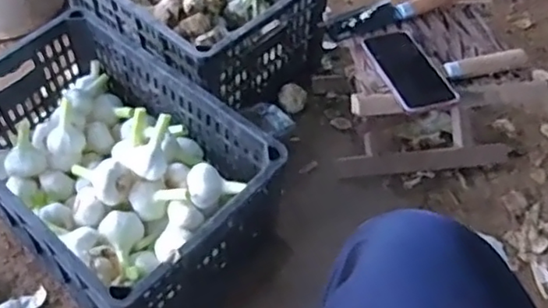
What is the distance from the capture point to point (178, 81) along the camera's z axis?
2.699 feet

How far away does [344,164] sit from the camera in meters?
1.015

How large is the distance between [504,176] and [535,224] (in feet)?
0.308

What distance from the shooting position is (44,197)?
2.817ft

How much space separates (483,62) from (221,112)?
39.8 centimetres

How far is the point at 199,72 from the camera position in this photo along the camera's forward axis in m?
0.897

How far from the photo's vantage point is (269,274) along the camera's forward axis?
0.911 meters

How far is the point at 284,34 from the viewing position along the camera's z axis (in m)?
1.012

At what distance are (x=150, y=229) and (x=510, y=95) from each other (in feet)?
1.841

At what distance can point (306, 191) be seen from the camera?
0.993 meters

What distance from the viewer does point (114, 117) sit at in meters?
0.956

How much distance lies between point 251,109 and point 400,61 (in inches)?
9.99

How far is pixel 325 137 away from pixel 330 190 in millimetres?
106

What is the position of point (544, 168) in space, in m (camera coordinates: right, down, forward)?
(0.435, 0.022, 1.049)

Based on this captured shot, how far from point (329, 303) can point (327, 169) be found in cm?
56.5

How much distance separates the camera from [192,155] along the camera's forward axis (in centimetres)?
87.9

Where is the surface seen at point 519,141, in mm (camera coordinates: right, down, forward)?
(410, -24, 1082)

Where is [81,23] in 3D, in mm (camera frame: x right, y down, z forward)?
(-314, -212, 902)
